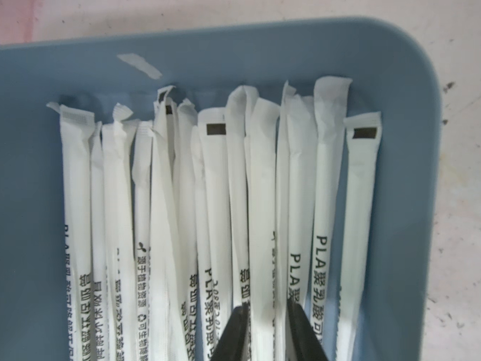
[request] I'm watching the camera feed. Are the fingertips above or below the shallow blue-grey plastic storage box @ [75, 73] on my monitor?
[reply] below
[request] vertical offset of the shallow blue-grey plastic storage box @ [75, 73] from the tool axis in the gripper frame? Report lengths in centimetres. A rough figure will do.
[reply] 8 up
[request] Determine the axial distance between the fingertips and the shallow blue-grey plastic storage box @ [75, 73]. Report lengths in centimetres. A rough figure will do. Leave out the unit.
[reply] 6
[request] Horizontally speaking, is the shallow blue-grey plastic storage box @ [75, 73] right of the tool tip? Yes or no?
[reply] no
